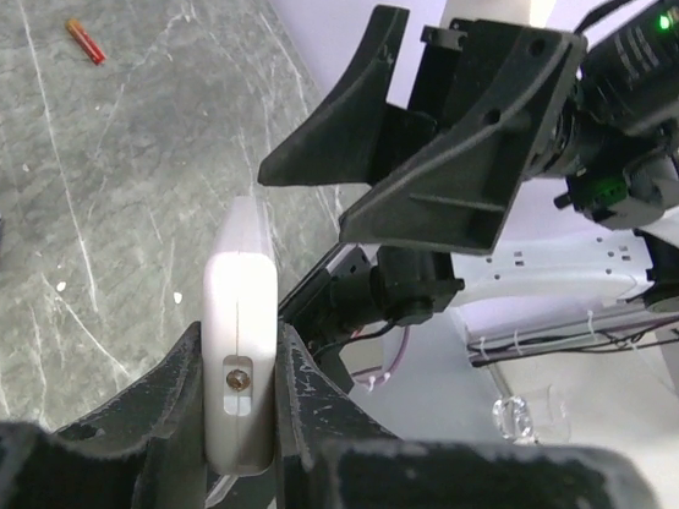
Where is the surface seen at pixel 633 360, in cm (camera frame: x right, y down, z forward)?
(51.9, 19.0, 100.9)

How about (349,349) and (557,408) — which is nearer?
(349,349)

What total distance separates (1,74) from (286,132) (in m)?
0.352

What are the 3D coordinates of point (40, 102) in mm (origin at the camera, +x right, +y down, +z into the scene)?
(-241, -124, 401)

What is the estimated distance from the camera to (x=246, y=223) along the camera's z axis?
145 mm

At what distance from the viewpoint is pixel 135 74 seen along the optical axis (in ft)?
1.624

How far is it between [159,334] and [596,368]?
2.941ft

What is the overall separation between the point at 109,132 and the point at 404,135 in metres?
0.281

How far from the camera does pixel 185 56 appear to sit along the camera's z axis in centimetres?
56.3

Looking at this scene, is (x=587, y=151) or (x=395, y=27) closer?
(x=395, y=27)

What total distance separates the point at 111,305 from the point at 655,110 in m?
0.371

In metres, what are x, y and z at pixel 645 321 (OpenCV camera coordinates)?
(0.414, 0.092, 0.776)

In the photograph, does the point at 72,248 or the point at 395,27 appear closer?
the point at 395,27

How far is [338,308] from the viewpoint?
60.8cm

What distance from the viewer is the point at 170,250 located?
1.516ft

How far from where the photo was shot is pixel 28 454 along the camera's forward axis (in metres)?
0.033

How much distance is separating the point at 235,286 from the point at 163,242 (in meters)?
0.375

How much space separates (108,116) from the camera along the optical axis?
45.3 centimetres

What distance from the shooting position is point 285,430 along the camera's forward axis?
76mm

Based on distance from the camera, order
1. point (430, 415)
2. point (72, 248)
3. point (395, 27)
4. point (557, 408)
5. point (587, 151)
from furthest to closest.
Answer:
point (557, 408)
point (430, 415)
point (72, 248)
point (587, 151)
point (395, 27)

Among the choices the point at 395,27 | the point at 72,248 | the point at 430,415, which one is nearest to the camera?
the point at 395,27

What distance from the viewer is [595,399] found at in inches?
42.62

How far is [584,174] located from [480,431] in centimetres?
58.9
